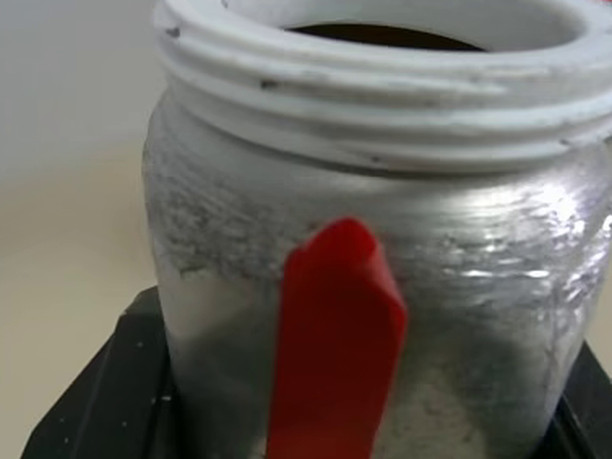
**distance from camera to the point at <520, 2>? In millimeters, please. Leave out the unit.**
69

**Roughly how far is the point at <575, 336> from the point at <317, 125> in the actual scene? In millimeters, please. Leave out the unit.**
33

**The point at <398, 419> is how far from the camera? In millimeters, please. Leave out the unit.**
58

